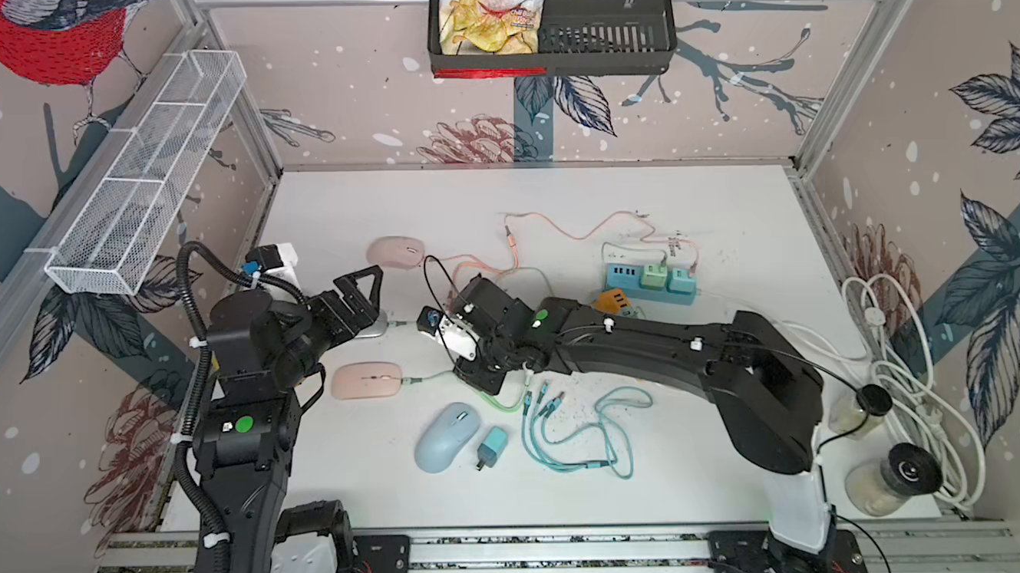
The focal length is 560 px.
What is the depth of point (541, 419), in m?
0.875
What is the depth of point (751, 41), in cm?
106.0
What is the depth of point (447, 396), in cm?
90.9
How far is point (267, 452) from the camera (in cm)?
50.0
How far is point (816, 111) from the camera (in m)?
1.177
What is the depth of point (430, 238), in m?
1.103
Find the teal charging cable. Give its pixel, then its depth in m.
(589, 448), 0.851 m
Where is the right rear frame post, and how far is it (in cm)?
(830, 109), 114.3 cm
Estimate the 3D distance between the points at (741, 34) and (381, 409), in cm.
92.5
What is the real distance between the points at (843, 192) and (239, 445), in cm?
115.5
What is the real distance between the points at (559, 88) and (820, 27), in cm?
48.9
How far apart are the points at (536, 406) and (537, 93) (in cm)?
61.7
